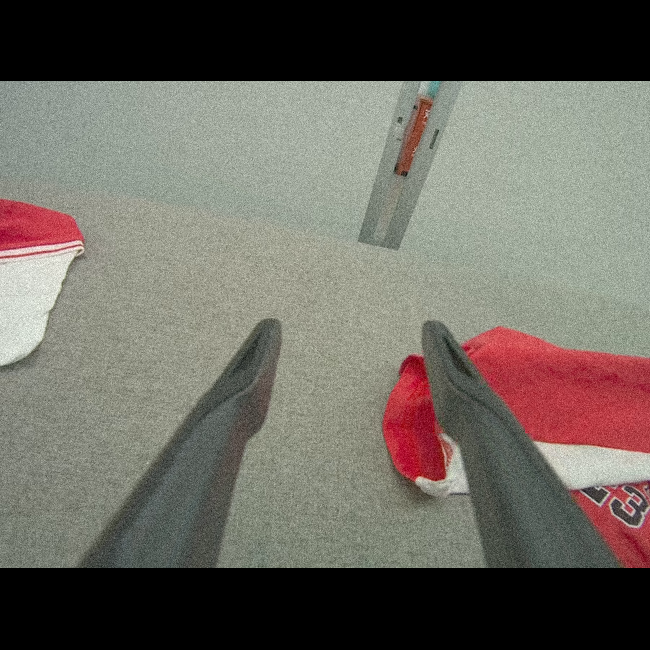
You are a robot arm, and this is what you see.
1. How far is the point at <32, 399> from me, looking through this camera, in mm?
approximately 188 mm
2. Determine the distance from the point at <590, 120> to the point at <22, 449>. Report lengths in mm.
approximately 929 mm
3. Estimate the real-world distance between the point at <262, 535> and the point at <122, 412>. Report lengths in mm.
approximately 99 mm
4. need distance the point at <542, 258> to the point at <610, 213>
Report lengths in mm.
approximately 171 mm
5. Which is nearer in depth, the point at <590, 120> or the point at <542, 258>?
the point at <590, 120>
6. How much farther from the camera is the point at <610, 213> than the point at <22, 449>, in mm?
approximately 586 mm
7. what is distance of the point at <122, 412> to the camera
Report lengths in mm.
approximately 193 mm
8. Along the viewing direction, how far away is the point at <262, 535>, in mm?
approximately 165 mm
